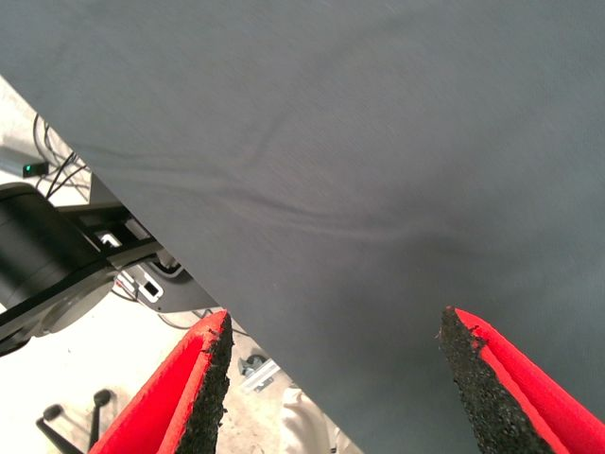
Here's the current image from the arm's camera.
The picture puts the surface at x=469, y=321 at a depth of 8 cm.
In this image, the depth of the surface at x=110, y=259 is roughly 55 cm.
The surface at x=305, y=242 has a depth from the camera of 20 cm.
From the viewpoint of this photo, the surface at x=290, y=334 is 22 cm away.
In this image, the depth of the surface at x=250, y=180 is roughly 19 cm.
